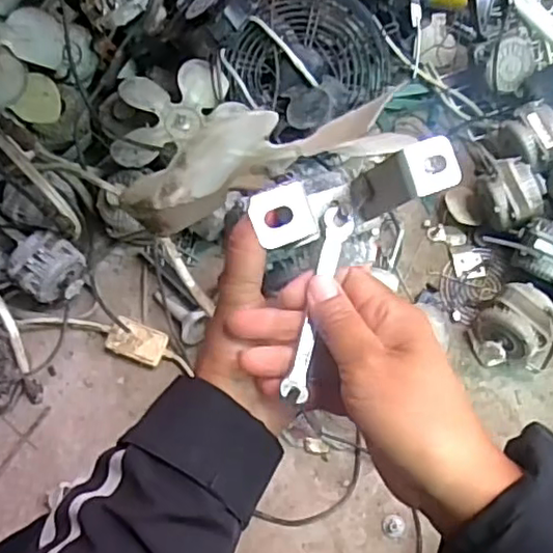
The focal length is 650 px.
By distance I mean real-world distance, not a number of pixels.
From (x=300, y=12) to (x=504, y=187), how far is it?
0.370m

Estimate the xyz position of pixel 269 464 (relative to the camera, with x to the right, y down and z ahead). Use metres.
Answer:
(-0.004, 0.104, 0.357)

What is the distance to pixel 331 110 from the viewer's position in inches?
33.37

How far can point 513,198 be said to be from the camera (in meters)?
0.814

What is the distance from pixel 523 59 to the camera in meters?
0.884

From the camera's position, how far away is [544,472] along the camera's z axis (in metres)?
0.272

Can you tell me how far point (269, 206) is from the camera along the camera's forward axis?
287 mm

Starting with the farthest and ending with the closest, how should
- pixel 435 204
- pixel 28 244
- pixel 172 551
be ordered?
pixel 435 204, pixel 28 244, pixel 172 551

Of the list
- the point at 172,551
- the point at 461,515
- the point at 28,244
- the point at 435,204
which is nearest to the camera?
the point at 461,515

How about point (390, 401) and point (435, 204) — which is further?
point (435, 204)

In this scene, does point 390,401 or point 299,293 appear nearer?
point 390,401

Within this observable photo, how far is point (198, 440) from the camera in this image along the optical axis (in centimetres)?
33.1

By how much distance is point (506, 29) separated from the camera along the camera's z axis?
34.73 inches

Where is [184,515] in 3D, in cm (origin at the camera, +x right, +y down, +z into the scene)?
(-4.5, 11.6, 31.3)

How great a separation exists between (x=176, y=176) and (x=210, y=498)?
0.161 metres

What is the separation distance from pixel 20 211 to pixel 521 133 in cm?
64.6

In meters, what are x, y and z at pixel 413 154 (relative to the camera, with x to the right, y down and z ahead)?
(0.064, -0.057, 0.305)

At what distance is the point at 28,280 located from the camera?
0.804 m

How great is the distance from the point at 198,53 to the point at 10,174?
28.0 cm

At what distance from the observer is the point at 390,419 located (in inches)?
11.22

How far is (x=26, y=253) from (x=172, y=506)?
57.1 centimetres

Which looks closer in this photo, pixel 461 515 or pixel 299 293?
pixel 461 515

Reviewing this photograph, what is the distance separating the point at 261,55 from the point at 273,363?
653mm
